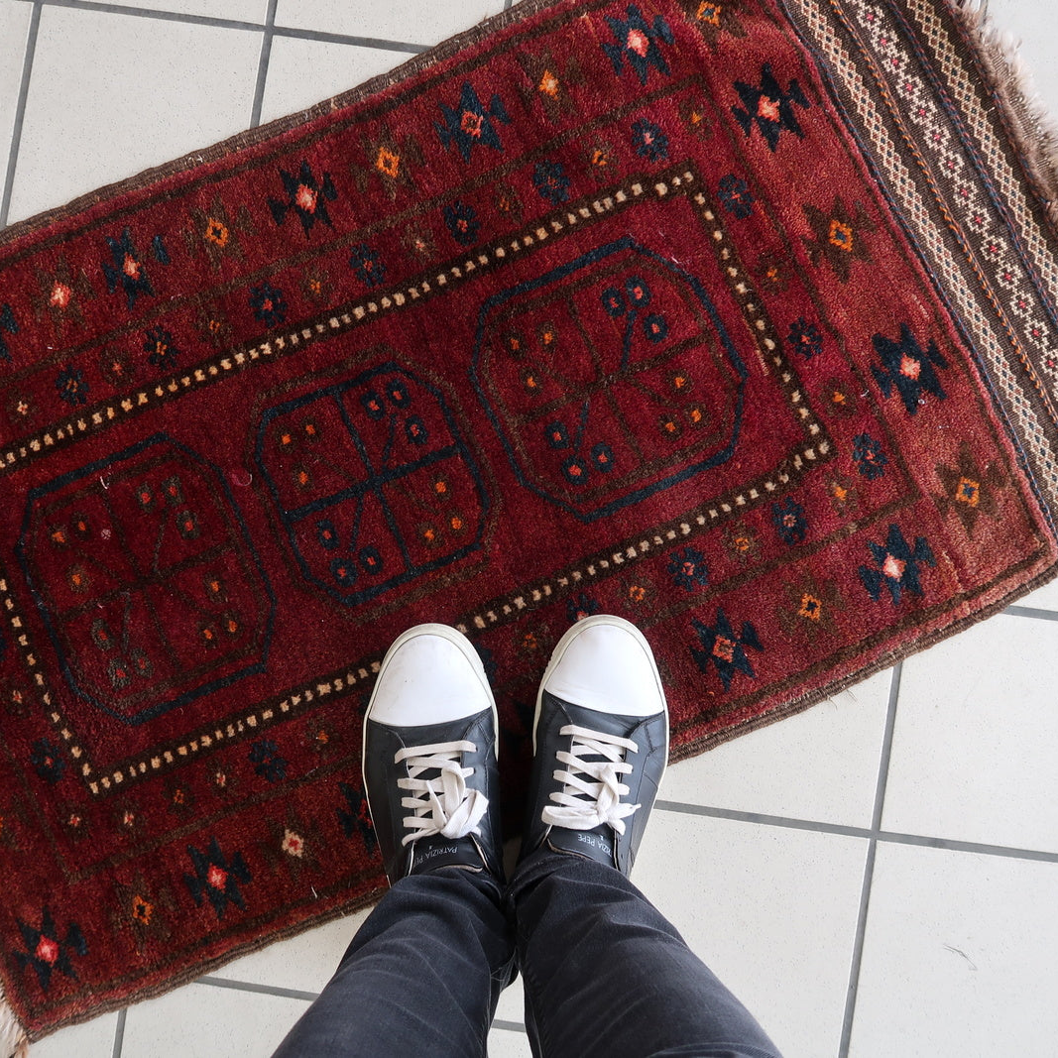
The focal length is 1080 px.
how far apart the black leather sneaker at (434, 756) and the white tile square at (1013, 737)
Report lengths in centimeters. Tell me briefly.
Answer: Just about 63.9 cm.
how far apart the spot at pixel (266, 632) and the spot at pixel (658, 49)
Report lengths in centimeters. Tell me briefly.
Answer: Just about 76.6 cm.
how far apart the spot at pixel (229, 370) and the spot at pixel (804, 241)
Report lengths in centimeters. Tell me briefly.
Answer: Just about 64.2 cm.
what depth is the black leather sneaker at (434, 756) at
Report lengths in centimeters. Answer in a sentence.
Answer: The camera is 114.7 cm from the black leather sneaker at (434, 756).
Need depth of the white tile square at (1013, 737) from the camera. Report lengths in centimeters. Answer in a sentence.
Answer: I'd estimate 119.3 cm.
